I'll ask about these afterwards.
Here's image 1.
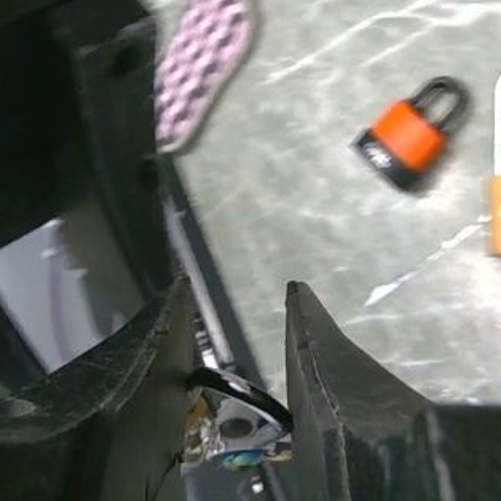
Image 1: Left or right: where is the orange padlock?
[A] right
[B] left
[A]
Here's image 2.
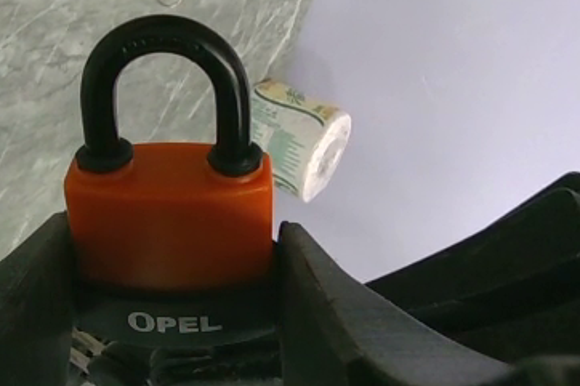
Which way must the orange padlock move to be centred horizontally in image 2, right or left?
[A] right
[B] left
[A]
